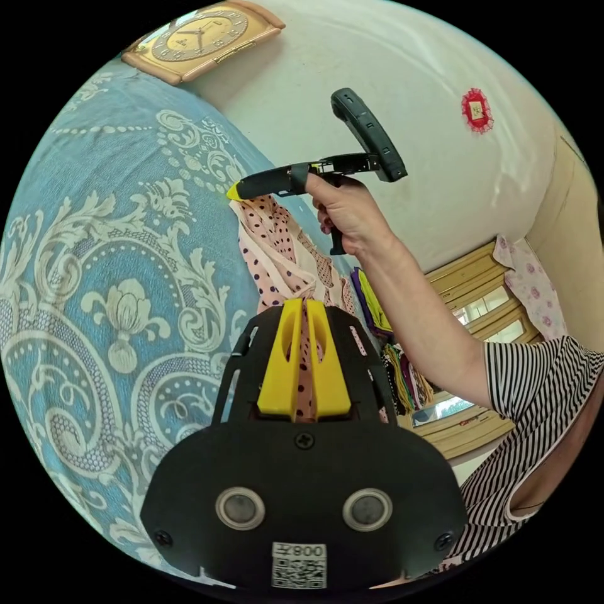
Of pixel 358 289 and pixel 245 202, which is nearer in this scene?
pixel 245 202

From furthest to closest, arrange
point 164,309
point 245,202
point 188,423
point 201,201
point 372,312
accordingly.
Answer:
point 372,312
point 245,202
point 201,201
point 164,309
point 188,423

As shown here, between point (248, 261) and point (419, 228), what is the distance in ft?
4.636

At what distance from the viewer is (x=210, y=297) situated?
0.166 metres

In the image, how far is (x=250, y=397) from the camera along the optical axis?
0.210ft

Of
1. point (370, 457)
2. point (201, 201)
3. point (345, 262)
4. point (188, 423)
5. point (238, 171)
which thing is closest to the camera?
point (370, 457)

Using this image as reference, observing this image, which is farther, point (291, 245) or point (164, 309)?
point (291, 245)

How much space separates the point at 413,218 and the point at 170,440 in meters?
1.456

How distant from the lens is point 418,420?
1463 millimetres

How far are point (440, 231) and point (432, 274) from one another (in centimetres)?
68.7

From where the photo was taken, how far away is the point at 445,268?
1.644 metres

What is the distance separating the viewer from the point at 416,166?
0.651 metres

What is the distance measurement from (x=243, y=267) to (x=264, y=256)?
32 mm

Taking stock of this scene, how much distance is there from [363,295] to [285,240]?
837mm

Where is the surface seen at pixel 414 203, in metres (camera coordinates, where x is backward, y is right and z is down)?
(-0.893, 0.717, -0.673)

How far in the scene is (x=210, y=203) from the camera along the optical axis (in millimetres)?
208

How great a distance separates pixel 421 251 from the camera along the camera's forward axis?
54.75 inches

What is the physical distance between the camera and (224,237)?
0.215 meters

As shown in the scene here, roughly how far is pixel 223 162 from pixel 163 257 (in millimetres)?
295

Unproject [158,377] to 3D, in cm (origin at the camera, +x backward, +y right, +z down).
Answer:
(-9.3, -10.3, 4.9)

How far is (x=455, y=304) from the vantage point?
1.490m

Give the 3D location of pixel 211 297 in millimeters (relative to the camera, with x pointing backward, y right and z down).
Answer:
(-166, -95, -11)

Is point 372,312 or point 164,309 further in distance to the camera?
point 372,312
